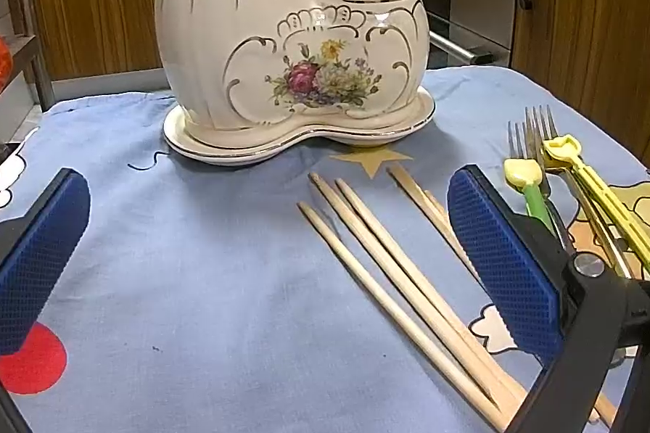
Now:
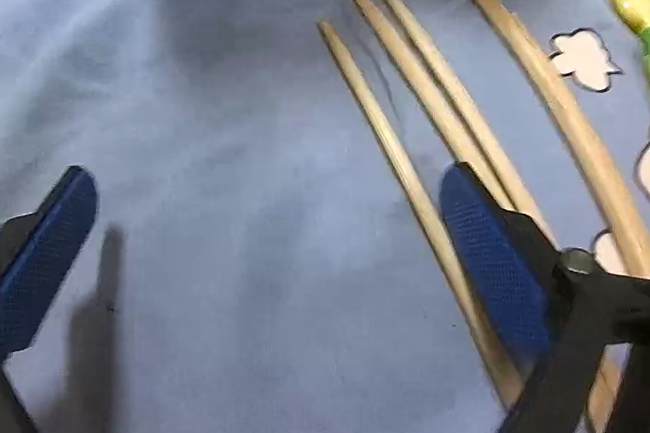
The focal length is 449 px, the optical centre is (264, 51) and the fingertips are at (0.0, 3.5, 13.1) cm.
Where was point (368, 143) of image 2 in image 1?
[329, 263]
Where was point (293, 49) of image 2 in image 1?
[280, 214]
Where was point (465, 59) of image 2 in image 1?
[392, 220]
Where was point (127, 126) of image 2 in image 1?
[164, 254]
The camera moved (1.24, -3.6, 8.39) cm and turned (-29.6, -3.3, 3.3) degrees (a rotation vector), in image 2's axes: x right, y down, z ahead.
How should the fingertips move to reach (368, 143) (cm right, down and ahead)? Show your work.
Match in image 1: (329, 263)
Lens distortion: too large to triangulate
Estimated depth ≈ 12.9 cm
Right of the camera = (x - centre x) · depth / focal length = (368 - 264) · 12.9 / 449 = 3.0 cm
Down from the camera = (y - centre y) · depth / focal length = (143 - 51) · 12.9 / 449 = 2.6 cm
Offset = (right, down, depth) - fingertips = (3.0, 2.6, 12.9) - (0.0, 3.5, 13.1) = (3.0, -0.9, -0.2) cm
Is that point where the fingertips would close? maybe
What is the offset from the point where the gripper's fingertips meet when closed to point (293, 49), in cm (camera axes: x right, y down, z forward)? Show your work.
Match in image 1: (280, 214)
Lens distortion: too large to triangulate
Estimated depth ≈ 15.7 cm
Right of the camera = (x - centre x) · depth / focal length = (293 - 264) · 15.7 / 449 = 1.0 cm
Down from the camera = (y - centre y) · depth / focal length = (49 - 51) · 15.7 / 449 = -0.1 cm
Offset = (right, down, depth) - fingertips = (1.0, -0.1, 15.7) - (0.0, 3.5, 13.1) = (1.0, -3.6, 2.6) cm
Is that point where the fingertips would close? no
